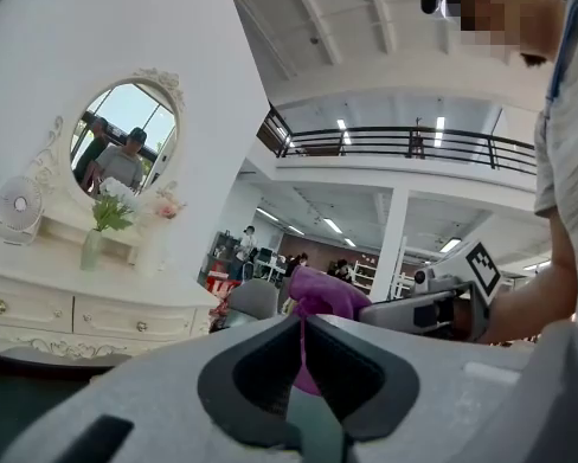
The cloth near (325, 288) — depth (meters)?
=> 0.14 meters
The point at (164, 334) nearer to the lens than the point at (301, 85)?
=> yep
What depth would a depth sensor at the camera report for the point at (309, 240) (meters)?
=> 4.97 meters
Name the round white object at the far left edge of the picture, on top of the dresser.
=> It is a small white fan.
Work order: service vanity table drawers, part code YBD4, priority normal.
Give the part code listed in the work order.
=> YBD4
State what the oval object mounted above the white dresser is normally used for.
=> Looking at your reflection
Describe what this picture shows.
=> A wide-angle gripper view shows a purple cloth by the black jaws, a second gripper held by a person on the right, and a white vanity with an oval mirror on the left, inside a large room with an upper-level railing.
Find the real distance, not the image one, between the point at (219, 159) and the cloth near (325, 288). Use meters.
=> 1.06 meters
